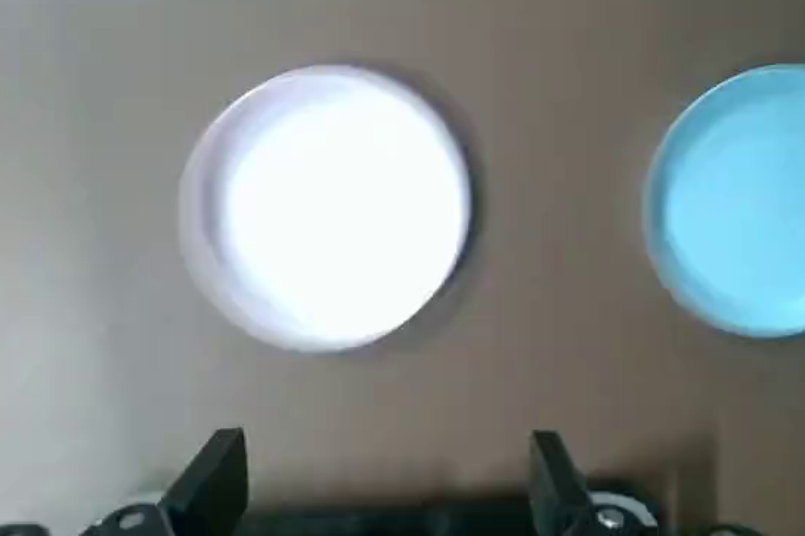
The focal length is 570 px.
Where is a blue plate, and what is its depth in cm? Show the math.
Pixel: (774, 219)
Endpoints: (768, 65), (768, 337)
Size in the image = 337 - 65 = 272 px
Actual size ~ 19.4 cm
Distance = focal length * actual size / size in the image = 570 * 19.4 / 272 = 40.7 cm
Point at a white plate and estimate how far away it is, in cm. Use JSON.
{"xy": [330, 203], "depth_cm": 40.3}
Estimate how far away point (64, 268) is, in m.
0.402
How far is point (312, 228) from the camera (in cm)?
40.4
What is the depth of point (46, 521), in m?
0.418
